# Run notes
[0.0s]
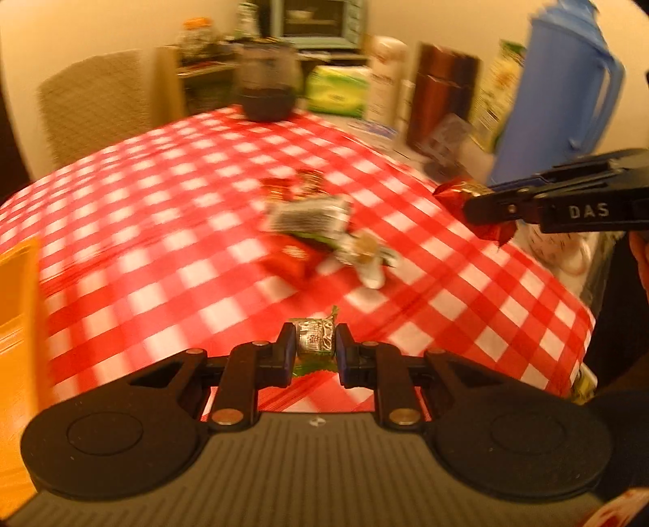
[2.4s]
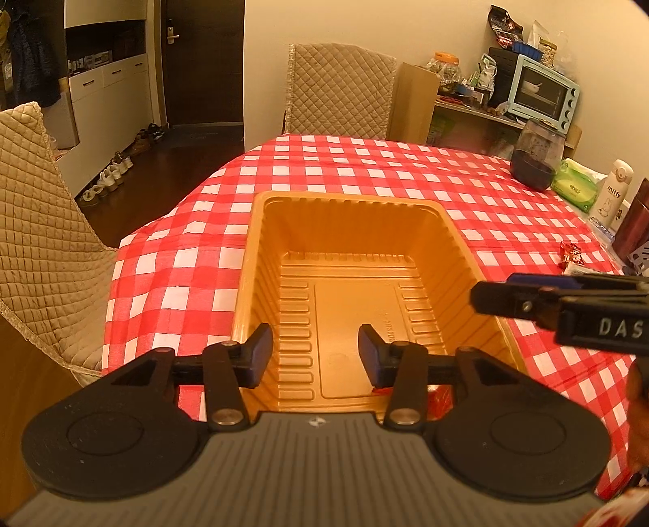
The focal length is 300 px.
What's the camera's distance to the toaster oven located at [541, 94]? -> 97.8 centimetres
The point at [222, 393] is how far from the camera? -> 7.0 centimetres
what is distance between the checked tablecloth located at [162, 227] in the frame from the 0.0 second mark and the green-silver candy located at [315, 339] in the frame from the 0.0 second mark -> 26.1 centimetres
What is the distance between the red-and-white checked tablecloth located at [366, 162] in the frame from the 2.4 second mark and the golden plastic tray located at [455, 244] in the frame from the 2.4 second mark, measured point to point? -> 31.6 centimetres
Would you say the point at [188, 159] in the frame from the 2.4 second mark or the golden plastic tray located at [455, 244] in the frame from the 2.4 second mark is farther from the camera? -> the point at [188, 159] in the frame from the 2.4 second mark
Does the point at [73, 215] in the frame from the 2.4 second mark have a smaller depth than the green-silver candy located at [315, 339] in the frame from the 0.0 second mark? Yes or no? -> no
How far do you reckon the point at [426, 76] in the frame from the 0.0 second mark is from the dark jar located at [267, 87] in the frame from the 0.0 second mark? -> 28.7 centimetres
